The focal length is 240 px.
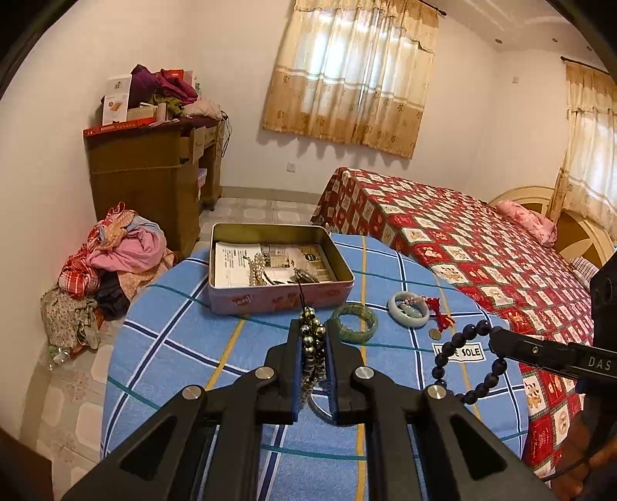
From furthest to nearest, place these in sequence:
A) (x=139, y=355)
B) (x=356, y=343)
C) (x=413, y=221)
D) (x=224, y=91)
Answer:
(x=224, y=91) → (x=413, y=221) → (x=356, y=343) → (x=139, y=355)

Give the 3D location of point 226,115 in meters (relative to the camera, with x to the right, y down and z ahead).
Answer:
(-0.731, -1.304, 1.669)

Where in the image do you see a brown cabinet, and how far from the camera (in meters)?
(154, 181), 0.899 meters

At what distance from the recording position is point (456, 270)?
52.0cm

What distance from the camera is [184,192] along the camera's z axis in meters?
1.063

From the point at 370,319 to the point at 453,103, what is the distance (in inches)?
107.48

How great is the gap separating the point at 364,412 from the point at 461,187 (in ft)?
10.289

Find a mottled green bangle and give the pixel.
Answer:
(355,321)

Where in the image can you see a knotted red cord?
(440, 314)

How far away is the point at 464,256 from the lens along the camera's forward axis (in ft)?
1.906

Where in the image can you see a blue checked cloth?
(181, 358)

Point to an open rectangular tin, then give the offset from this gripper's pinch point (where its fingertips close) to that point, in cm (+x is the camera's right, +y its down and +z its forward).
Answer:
[277, 298], offset (-4.2, 0.7, 16.9)

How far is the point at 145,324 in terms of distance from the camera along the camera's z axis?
0.770 ft

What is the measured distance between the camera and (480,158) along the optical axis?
84.00 inches

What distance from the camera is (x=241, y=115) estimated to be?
172.2 centimetres

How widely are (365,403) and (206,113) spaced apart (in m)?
1.609

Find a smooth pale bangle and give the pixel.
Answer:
(408, 314)

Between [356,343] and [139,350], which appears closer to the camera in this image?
[139,350]

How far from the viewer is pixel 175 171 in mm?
904

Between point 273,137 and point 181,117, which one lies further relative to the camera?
point 273,137

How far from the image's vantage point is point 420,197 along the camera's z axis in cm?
111.9

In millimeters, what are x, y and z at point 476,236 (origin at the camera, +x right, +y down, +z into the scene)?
(683, -120, 805)
